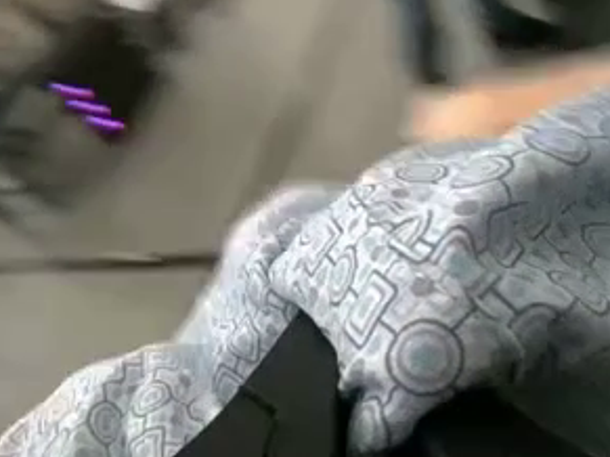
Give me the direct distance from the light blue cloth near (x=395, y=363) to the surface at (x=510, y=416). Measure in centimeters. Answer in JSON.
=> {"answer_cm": 1.3}
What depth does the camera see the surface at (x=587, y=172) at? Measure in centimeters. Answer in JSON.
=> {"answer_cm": 9.6}
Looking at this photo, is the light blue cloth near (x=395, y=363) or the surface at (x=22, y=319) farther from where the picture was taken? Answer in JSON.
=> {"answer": "surface at (x=22, y=319)"}
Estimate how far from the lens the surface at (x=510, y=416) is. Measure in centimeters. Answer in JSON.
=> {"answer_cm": 7.1}
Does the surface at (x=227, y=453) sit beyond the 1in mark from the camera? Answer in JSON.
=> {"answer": true}
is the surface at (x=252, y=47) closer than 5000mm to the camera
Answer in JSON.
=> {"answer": true}
